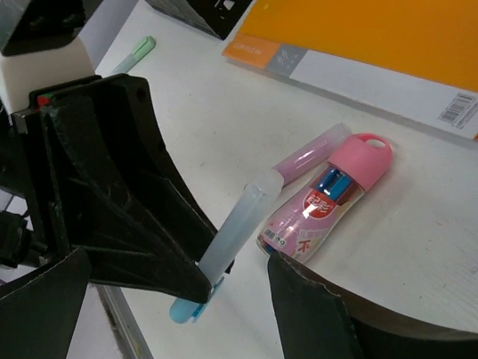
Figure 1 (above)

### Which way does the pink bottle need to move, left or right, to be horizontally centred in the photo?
left

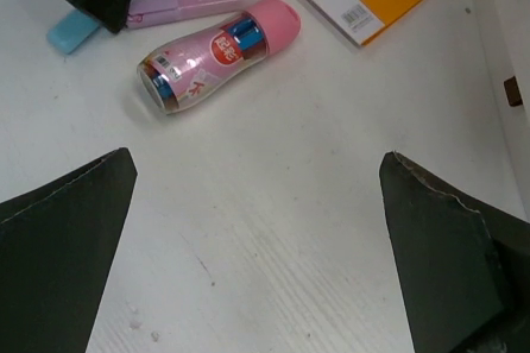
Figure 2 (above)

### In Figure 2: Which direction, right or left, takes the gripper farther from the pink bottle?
right

